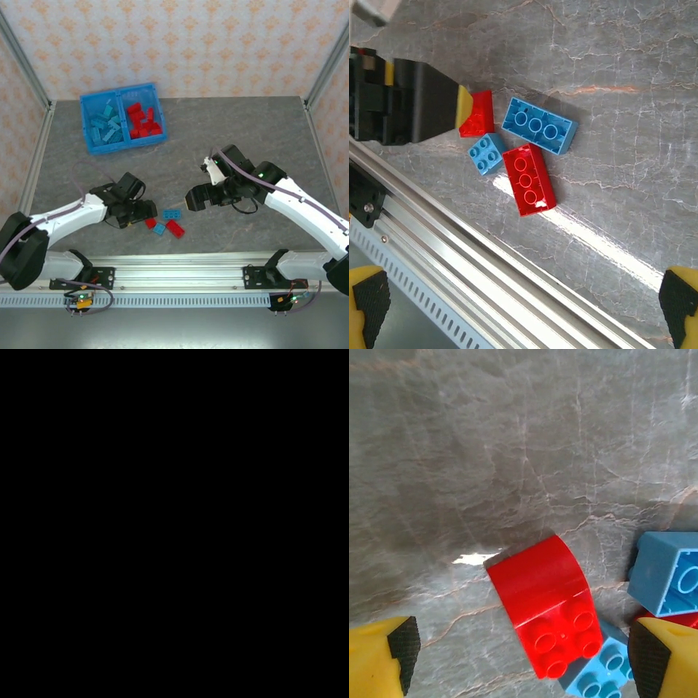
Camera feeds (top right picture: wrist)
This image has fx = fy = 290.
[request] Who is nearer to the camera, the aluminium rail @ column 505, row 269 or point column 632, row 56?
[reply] point column 632, row 56
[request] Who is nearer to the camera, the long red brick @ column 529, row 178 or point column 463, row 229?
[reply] the long red brick @ column 529, row 178
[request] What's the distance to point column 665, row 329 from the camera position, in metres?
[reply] around 0.242 m
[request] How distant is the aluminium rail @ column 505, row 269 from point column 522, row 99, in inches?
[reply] around 7.3 in
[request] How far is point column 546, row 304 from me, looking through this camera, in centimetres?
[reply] around 29.6 cm
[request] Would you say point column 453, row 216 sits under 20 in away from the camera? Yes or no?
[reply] yes
